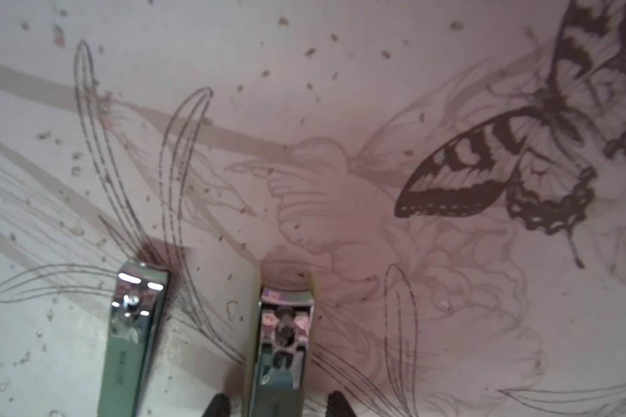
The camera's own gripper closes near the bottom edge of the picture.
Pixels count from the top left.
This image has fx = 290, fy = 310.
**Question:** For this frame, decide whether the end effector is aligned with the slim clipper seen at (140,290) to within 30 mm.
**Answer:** Nope

